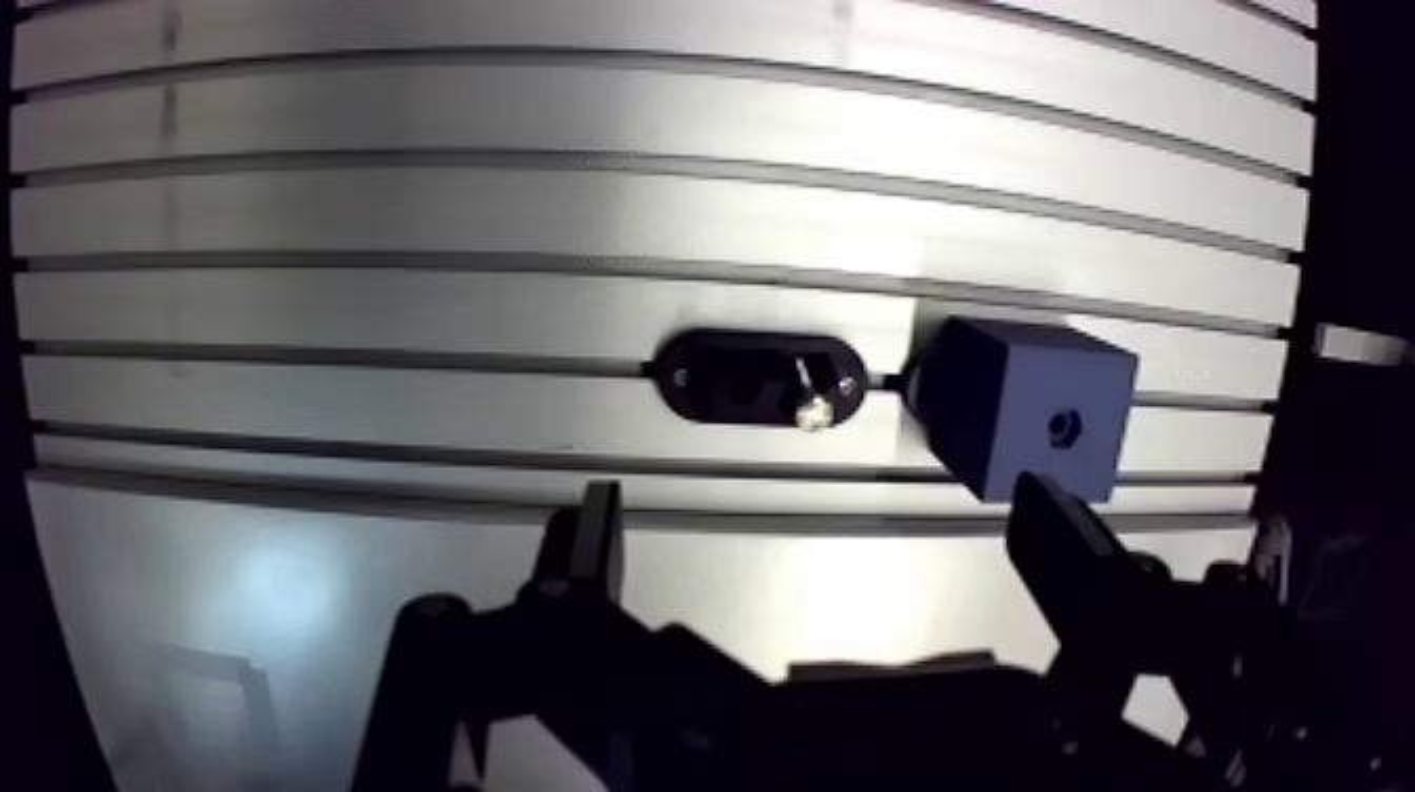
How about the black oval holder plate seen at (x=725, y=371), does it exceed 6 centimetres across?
no

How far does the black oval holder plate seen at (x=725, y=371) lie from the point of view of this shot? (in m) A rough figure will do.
approx. 0.39 metres

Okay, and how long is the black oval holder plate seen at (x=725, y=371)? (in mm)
approx. 108 millimetres

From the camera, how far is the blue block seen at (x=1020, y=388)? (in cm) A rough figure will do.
approx. 34 centimetres

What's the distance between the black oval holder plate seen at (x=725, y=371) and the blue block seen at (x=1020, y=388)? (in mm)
approx. 139 millimetres

